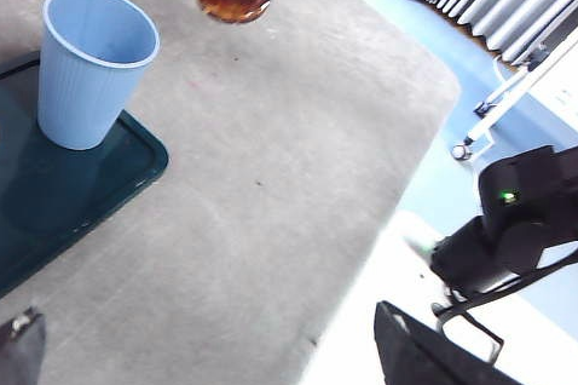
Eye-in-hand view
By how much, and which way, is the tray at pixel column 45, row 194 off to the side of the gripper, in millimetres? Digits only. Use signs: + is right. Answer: -127
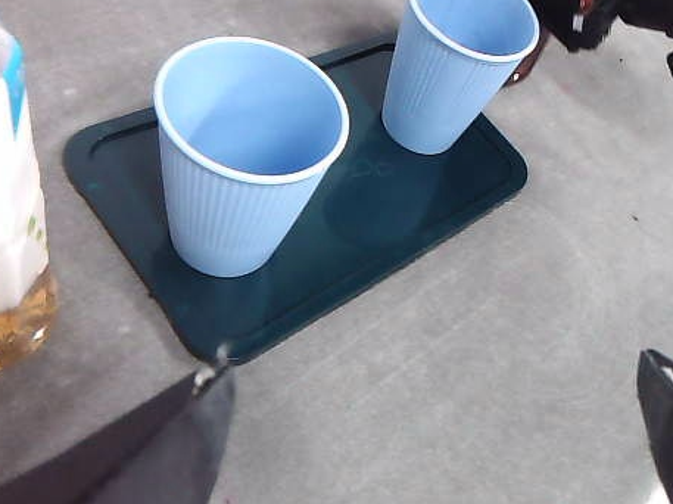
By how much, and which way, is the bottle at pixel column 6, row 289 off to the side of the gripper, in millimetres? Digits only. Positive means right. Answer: -166
